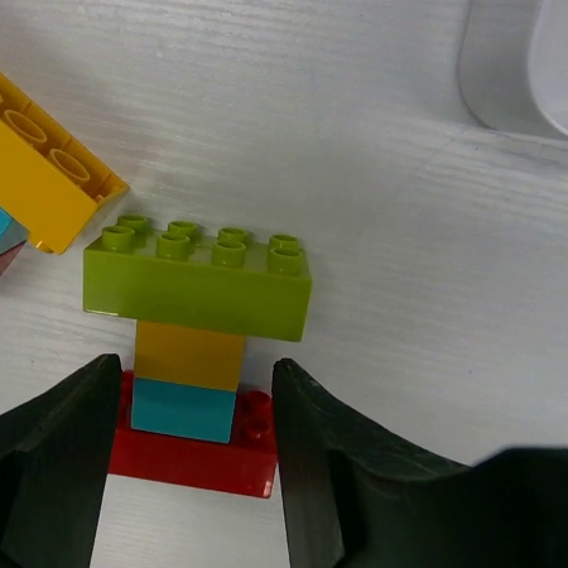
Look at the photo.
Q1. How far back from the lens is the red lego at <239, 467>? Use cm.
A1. Approximately 15.5 cm.

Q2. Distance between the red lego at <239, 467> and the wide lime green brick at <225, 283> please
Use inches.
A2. Approximately 2.4 in.

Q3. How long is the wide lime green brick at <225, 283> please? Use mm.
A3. Approximately 62 mm.

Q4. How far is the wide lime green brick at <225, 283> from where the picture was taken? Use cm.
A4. Approximately 13.2 cm.

